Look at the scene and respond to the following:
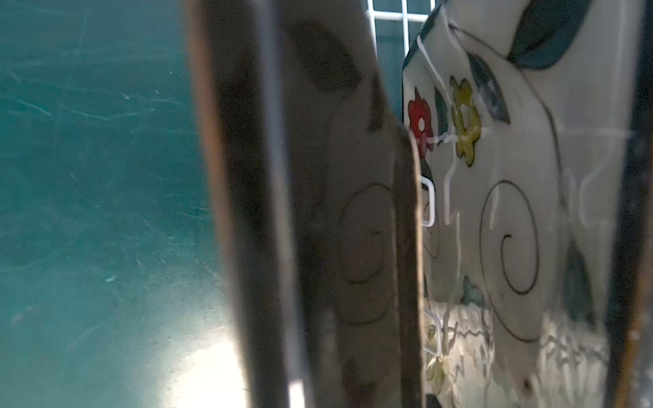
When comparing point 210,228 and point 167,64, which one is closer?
point 167,64

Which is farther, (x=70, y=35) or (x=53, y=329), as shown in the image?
(x=53, y=329)

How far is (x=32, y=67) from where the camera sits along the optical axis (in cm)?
19.0

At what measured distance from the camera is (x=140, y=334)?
0.744ft

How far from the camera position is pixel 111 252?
0.214 meters

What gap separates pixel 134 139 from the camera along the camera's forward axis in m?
0.208

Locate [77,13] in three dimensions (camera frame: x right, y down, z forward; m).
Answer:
(-0.124, -0.090, 0.191)

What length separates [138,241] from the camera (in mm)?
218

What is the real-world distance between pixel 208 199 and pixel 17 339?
0.120m

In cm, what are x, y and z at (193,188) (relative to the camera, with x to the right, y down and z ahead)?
(-8.0, -0.9, 22.2)

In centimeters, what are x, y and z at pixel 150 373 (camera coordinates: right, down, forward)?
(-11.2, 10.3, 23.3)

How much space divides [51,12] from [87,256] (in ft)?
0.390

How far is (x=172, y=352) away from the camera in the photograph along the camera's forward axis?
235 millimetres

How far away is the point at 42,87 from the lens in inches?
7.58

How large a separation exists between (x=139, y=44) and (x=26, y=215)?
4.06 inches

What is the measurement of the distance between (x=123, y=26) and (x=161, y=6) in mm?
22

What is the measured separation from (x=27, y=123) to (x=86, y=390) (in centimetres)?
14.8

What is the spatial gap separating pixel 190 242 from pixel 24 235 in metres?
0.077

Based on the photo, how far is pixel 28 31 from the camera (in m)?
0.187

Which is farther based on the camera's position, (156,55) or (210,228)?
(210,228)

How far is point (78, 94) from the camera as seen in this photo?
197 millimetres
